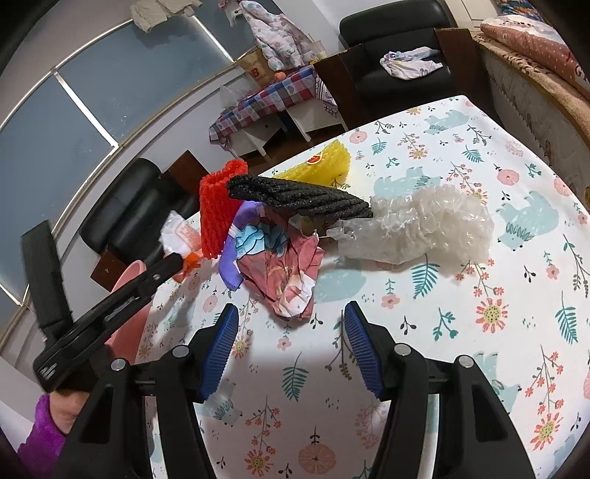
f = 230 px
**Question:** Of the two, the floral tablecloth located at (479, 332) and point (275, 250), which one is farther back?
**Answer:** Point (275, 250) is more distant.

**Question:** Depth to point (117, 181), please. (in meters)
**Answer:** Somewhere near 1.284 m.

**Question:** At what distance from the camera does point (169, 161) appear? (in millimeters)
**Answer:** It's 1662 mm away.

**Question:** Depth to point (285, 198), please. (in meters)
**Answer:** Roughly 0.119 m.

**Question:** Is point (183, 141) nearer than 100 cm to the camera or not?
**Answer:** No

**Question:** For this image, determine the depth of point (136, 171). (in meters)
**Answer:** Point (136, 171) sits about 1.341 m away.

